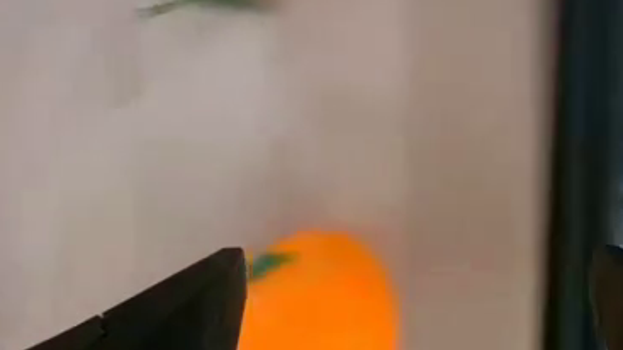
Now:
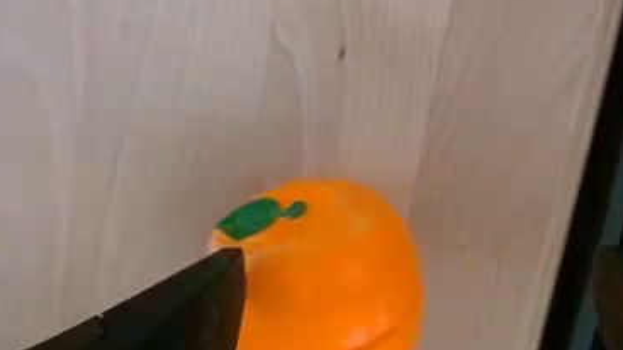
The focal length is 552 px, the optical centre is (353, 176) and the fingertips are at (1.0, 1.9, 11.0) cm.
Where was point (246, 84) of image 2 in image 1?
[258, 161]
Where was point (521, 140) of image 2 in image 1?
[483, 168]
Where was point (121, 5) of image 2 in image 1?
[156, 114]
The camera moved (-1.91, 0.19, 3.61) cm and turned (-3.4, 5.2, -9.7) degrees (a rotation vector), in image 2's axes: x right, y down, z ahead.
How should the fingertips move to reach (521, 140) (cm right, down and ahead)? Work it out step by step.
Same point in image 1: (483, 168)
Lens distortion: small
Corrected for the turn = (483, 168) rotated by (3.4, -5.2, 9.7) degrees = (434, 153)
Parallax in x = 434 − 521 = -87 px
Pixels from centre = 434 − 353 = 81 px
Depth = (focal length × move right − pixels from centre × move ahead) ÷ parallax = (552 × (-1.91) − 81 × 3.61) ÷ (-87) = (-1054.32 − 292.41) ÷ (-87) = -1346.73 ÷ (-87) = 15.5 cm
Right of the camera = (x − centre x) × depth ÷ focal length = (521 − 353) × 15.5 ÷ 552 = 4.7 cm
Down from the camera = (y − centre y) × depth ÷ focal length = (140 − 176) × 15.5 ÷ 552 = -1.0 cm
Offset = (right, down, depth) − fingertips = (4.7, -1.0, 15.5) − (1.0, 1.9, 11.0) = (3.7, -2.9, 4.5) cm
Would closing now pinch that exact spot? no
